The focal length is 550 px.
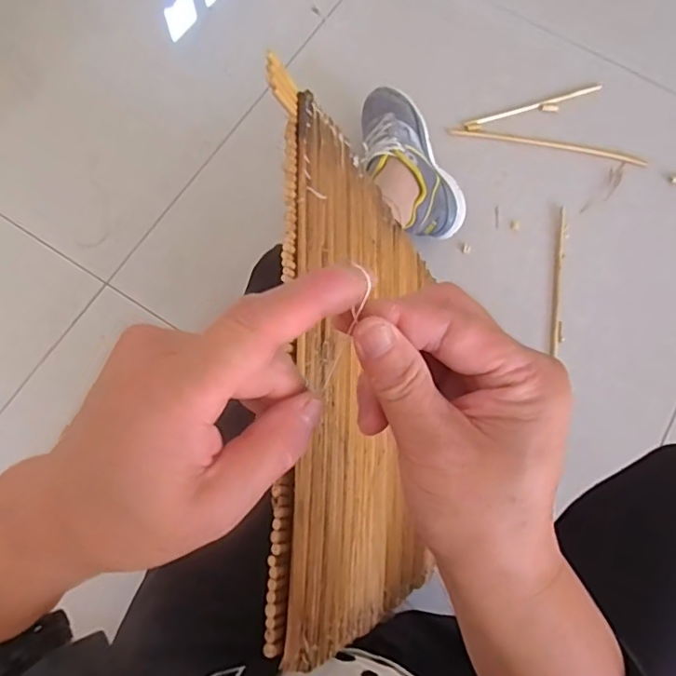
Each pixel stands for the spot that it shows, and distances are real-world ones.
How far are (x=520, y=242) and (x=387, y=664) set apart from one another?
66.0 centimetres

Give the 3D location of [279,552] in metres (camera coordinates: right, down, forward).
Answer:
(-0.035, 0.130, 0.334)

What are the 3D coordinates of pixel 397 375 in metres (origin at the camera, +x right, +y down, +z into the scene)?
(0.021, 0.013, 0.193)

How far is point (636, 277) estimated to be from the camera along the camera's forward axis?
0.874m

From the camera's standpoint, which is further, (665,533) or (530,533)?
(665,533)

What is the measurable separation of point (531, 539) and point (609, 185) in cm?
86.1

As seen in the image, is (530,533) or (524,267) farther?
(524,267)

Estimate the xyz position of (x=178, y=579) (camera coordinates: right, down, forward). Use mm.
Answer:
(-134, 203, 465)

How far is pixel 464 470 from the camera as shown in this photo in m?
0.190

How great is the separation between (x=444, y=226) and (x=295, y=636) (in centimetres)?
62.8

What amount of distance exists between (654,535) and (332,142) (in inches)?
16.95

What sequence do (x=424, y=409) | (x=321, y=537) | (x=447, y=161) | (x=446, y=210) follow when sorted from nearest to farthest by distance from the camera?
(x=424, y=409), (x=321, y=537), (x=446, y=210), (x=447, y=161)

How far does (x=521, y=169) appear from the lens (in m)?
0.905

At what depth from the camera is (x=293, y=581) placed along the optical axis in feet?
1.095

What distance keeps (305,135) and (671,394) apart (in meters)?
0.699

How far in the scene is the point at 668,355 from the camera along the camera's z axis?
2.743 feet

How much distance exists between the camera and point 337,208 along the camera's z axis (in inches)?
17.68

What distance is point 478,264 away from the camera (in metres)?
0.875

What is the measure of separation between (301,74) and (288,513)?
0.885 m

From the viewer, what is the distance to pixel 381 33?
983mm

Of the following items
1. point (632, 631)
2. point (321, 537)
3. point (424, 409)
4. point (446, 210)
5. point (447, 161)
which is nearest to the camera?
point (424, 409)

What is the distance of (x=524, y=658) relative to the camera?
0.211 m
